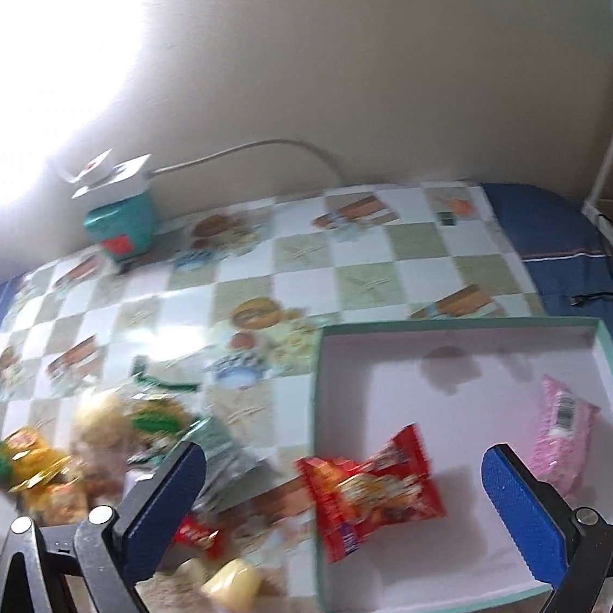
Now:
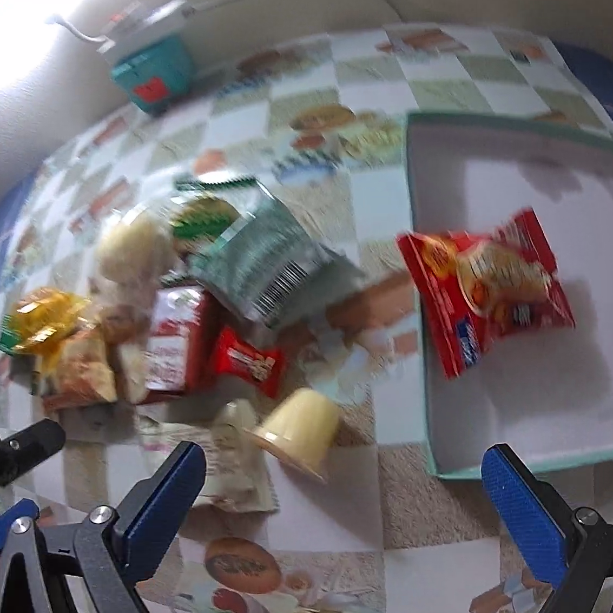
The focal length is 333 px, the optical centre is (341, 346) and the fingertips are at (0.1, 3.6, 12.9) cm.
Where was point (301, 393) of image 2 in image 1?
[234, 563]
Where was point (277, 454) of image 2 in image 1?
[219, 599]
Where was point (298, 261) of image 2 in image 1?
[228, 471]
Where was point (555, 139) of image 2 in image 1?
[460, 329]
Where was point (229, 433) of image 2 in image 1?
[185, 581]
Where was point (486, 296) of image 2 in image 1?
[361, 510]
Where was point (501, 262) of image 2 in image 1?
[372, 487]
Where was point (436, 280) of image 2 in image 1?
[326, 495]
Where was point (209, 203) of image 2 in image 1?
[162, 404]
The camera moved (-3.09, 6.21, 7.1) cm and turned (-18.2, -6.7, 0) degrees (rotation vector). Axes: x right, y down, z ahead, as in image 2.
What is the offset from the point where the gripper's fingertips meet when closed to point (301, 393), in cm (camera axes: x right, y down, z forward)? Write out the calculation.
In image 1: (234, 563)
Lens distortion: too large to triangulate
Depth by eye ≈ 16.6 cm
Right of the camera = (x - centre x) · depth / focal length = (301 - 341) · 16.6 / 333 = -2.0 cm
Down from the camera = (y - centre y) · depth / focal length = (393 - 346) · 16.6 / 333 = 2.3 cm
Offset = (right, down, depth) - fingertips = (-2.0, 2.3, 16.6) - (0.1, 3.6, 12.9) = (-2.1, -1.3, 3.7) cm
Between the fingers? no
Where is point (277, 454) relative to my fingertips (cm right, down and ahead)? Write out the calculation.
In image 1: (219, 599)
Lens distortion: too large to triangulate
Depth by eye ≈ 15.2 cm
Right of the camera ≈ -3.1 cm
Down from the camera ≈ 5.2 cm
Offset = (right, down, depth) - fingertips = (-3.1, 5.2, 15.2) - (0.1, 3.6, 12.9) = (-3.2, 1.6, 2.3) cm
Between the fingers? no
